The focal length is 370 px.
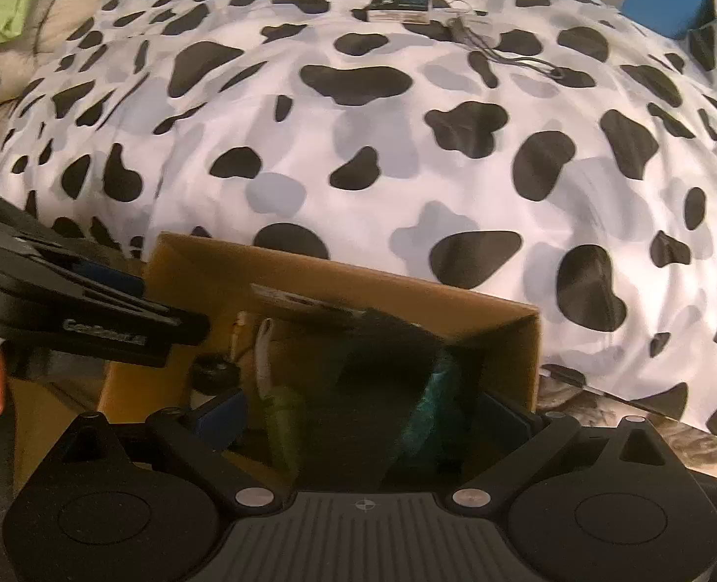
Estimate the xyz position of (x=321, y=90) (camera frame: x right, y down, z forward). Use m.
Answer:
(-0.034, -0.178, 0.292)

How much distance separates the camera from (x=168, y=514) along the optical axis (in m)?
0.047

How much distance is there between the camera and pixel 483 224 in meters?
0.247

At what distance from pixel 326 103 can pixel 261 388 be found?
0.852 feet

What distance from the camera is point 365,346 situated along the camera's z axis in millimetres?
181

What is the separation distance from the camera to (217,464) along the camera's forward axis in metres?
0.065

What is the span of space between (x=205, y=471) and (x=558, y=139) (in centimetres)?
31.9

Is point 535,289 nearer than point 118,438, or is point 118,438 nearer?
point 118,438

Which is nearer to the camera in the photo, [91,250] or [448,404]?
[448,404]

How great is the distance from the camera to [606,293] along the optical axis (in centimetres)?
22.8

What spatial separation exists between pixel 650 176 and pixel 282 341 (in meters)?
0.376

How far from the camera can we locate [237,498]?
0.055 metres

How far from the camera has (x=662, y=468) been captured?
0.166 ft

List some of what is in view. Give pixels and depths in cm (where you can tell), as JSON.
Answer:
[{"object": "cord", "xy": [504, 59]}, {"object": "dark cloth", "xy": [364, 395]}, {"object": "bed cover", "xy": [419, 158], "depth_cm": 26.0}, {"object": "small box", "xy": [401, 9], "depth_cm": 33.4}]

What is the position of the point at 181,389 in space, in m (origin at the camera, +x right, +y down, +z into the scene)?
(-0.153, 0.083, 0.284)

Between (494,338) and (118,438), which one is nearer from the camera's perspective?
(118,438)

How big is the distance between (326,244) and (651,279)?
0.835 feet

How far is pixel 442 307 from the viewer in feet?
0.726
